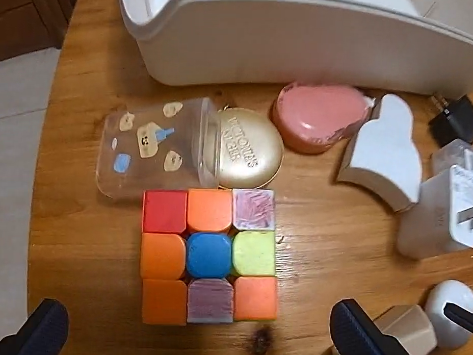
1. Let's figure out how wide the colour cube located at (208, 242) is.
A: 2.2 inches
B: 1.2 inches
A
